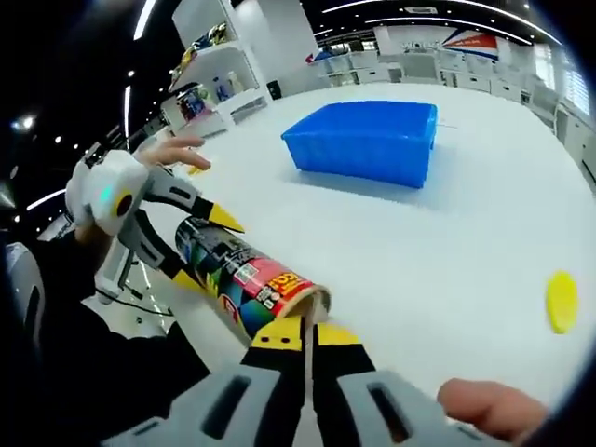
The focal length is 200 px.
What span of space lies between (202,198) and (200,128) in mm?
1266

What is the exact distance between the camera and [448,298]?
131mm

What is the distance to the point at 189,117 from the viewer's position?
1.131 metres

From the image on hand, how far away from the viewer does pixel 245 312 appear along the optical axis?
0.402ft

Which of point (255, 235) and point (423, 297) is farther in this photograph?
point (255, 235)

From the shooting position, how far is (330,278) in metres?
0.186

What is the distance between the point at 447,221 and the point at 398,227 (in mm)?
62

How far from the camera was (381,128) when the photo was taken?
0.333 m

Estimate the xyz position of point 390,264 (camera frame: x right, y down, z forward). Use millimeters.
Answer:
(80, 38, 175)

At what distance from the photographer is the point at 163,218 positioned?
0.440 metres

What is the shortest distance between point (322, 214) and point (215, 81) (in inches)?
57.06

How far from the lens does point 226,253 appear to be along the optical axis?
16.1 centimetres

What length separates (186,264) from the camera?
19.3cm

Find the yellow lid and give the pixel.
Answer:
[561,301]

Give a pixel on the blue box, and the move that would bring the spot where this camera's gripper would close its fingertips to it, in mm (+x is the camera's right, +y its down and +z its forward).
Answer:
(368,140), offset (61, -157, 87)

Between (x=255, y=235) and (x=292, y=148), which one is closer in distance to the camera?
(x=255, y=235)

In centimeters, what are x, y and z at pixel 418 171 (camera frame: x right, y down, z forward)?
(13.5, -6.4, 20.7)

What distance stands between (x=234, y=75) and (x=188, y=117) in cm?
51.1

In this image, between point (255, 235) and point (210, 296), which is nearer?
point (210, 296)

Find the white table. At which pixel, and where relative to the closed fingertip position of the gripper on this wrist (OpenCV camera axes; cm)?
(447, 242), offset (13.2, -3.6, 3.8)
